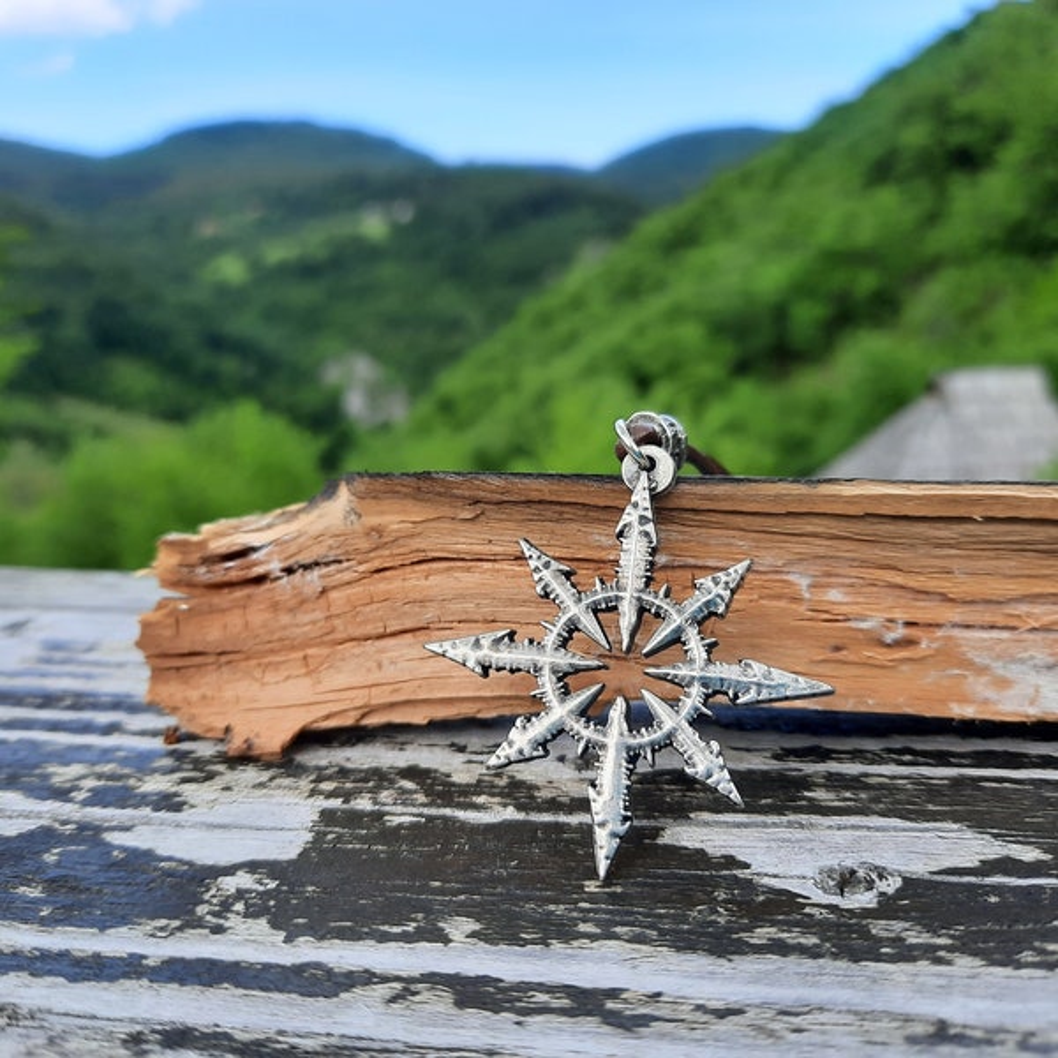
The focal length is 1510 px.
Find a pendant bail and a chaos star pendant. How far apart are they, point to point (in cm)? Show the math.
Pendant bail: at (651, 450), depth ≈ 16.5 cm
Chaos star pendant: at (632, 610), depth ≈ 16.0 cm
Offset across the image ≈ 1.7 cm
Depth offset = 16.5 - 16.0 = 0.5 cm
Total distance = sqrt(offset across the image^2 + depth offset^2) = sqrt(1.7^2 + 0.5^2) = 1.8 cm
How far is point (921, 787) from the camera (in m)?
0.160
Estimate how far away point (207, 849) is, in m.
0.156
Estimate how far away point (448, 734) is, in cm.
17.6
